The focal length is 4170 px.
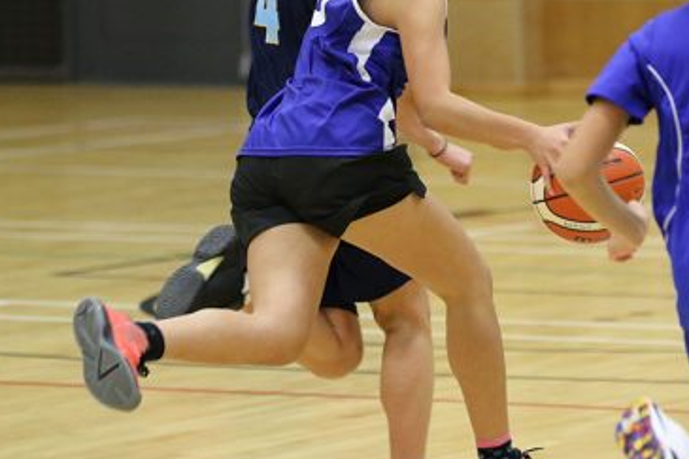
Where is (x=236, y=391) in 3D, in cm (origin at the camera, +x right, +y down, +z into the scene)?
(-34, 51, 1308)

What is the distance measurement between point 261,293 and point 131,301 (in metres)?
6.80

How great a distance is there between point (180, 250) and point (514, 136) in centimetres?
978

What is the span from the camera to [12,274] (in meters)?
17.4

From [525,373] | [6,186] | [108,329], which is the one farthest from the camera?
[6,186]

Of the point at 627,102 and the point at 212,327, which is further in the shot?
the point at 212,327

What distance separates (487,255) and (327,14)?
28.6ft

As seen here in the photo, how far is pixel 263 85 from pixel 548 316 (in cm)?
548

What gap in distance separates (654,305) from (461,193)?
6026mm

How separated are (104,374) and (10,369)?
5286 millimetres

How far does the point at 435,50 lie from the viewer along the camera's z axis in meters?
9.03

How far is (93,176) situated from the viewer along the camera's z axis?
2353cm

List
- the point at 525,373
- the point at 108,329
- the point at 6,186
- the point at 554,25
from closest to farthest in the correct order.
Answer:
the point at 108,329
the point at 525,373
the point at 6,186
the point at 554,25

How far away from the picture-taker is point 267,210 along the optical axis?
30.4 ft

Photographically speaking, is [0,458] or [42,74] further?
[42,74]

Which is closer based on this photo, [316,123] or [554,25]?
[316,123]

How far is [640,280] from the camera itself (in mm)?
16921

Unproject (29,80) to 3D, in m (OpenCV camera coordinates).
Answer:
(-2.61, -1.23, 34.55)

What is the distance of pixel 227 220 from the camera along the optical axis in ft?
67.0

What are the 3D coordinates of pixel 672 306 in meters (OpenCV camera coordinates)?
(1.24, 0.29, 15.75)

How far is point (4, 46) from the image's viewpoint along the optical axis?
3481 cm

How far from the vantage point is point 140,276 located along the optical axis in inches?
672

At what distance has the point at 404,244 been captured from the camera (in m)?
9.39
